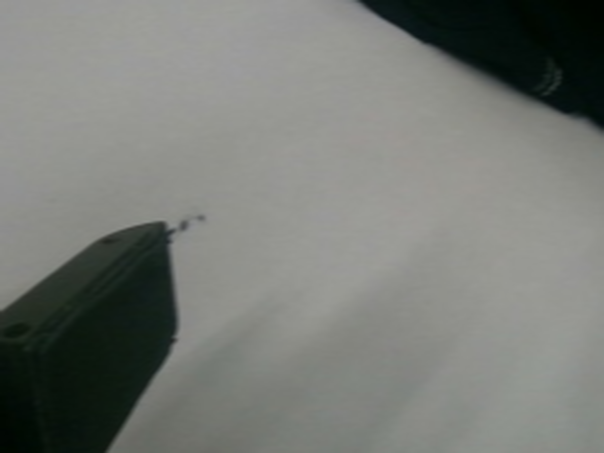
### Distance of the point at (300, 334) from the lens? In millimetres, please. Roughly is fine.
The point at (300, 334) sits about 129 mm away.

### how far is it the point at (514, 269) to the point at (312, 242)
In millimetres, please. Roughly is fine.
That's roughly 65 mm.

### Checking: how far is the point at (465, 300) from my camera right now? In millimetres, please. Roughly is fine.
I'd say 140 mm.

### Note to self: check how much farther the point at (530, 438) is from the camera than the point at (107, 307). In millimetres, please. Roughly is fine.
That's about 48 mm.

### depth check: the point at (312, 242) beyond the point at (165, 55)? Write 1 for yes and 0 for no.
0

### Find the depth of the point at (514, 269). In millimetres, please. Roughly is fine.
Somewhere near 149 mm.

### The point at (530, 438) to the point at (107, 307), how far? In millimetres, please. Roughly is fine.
Straight line: 106 mm.

